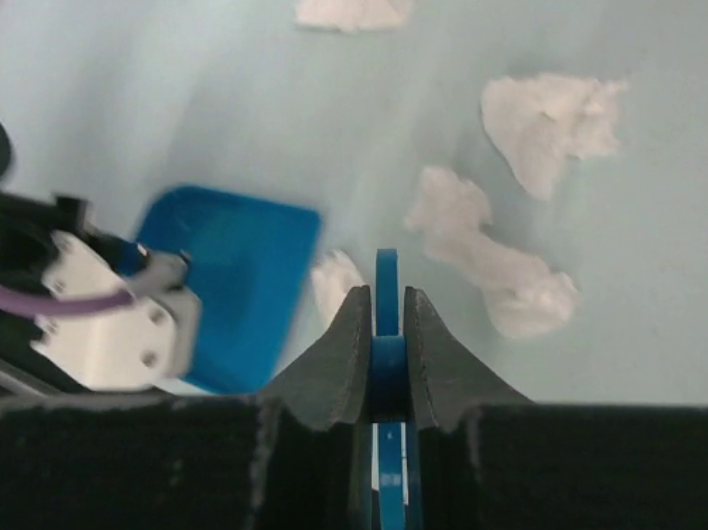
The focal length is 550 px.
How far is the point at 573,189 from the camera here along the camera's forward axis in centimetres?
31.3

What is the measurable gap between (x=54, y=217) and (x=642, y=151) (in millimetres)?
312

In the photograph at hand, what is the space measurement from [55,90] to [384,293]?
50.4 centimetres

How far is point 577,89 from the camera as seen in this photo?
1.058ft

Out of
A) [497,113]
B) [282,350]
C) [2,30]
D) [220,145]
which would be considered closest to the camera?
[497,113]

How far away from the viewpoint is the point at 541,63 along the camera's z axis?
0.34 metres

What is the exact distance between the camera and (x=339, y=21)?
40.5 cm

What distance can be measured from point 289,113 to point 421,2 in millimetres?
124

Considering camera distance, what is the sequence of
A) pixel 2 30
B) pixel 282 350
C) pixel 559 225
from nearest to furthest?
1. pixel 559 225
2. pixel 282 350
3. pixel 2 30

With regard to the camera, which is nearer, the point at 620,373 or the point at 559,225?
the point at 620,373

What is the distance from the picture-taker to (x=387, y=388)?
0.355 feet

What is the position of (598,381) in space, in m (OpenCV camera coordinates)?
(0.131, 0.063, 0.288)

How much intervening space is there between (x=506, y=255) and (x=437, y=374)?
0.24m

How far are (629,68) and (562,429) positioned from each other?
0.34 metres

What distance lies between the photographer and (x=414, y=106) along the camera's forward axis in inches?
14.44

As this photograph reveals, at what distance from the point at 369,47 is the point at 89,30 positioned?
293 mm

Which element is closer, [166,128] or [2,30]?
[166,128]

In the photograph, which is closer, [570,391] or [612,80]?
[570,391]

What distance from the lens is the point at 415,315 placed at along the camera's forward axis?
12.3cm

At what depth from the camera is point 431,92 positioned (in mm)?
363

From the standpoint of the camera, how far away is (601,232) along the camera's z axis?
0.30 meters

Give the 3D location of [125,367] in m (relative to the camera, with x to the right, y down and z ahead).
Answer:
(-0.102, 0.046, 0.256)

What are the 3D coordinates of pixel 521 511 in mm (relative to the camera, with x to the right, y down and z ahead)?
(10, 15, 34)
